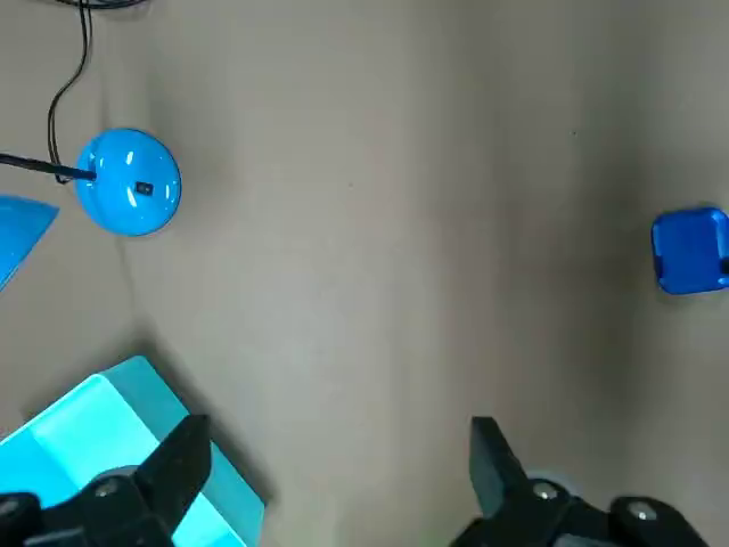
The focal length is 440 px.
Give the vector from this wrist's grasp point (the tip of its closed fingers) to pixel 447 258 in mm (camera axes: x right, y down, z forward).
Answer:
(118, -80, 449)

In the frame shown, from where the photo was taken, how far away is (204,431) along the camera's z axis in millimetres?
139

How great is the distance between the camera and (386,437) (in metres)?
0.651

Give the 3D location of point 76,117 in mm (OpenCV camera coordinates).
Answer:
(-389, -218, 589)

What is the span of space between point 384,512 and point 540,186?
1.732ft

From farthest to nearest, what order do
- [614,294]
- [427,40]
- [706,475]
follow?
[706,475] > [614,294] > [427,40]

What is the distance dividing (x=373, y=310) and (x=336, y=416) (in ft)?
0.553

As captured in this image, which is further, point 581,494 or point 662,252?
point 581,494

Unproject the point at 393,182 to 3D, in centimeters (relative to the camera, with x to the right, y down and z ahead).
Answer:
(3.6, -12.9, 59.1)

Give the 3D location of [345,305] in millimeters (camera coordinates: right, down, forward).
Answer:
(-29, 37, 620)

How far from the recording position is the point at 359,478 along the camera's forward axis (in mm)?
663

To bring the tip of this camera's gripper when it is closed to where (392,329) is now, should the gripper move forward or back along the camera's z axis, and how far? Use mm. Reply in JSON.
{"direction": "forward", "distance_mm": 468}

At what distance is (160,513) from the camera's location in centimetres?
10.8

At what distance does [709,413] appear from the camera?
0.631m

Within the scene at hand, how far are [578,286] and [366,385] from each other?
0.327m

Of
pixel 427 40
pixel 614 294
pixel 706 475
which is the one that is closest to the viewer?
pixel 427 40

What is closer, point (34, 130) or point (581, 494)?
point (34, 130)

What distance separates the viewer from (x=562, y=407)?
63.6 centimetres

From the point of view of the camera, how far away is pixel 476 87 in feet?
1.861

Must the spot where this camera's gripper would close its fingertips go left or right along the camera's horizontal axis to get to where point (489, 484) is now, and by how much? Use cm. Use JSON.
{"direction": "right", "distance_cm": 4.1}

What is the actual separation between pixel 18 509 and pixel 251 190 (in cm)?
54.1

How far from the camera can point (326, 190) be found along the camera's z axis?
595mm

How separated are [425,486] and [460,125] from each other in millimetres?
520

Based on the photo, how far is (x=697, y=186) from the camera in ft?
1.901

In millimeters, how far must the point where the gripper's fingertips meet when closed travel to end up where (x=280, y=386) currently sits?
512

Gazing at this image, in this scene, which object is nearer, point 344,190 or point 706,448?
point 344,190

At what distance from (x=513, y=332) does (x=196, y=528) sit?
1.856 ft
